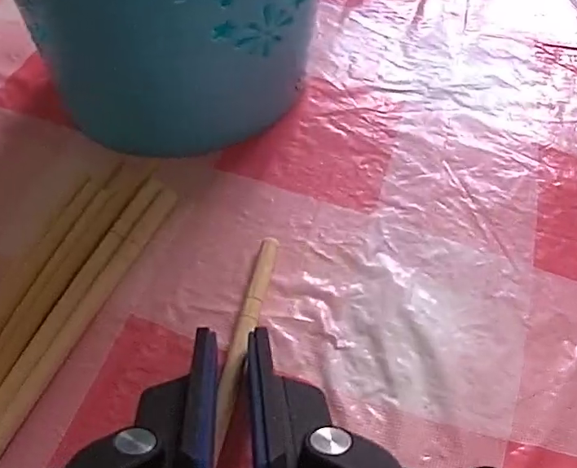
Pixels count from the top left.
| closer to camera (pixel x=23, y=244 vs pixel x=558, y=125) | pixel x=23, y=244 |
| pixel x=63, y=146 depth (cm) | 17.1 |
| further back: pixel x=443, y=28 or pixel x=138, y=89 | pixel x=443, y=28 |
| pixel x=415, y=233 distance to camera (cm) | 15.6 |
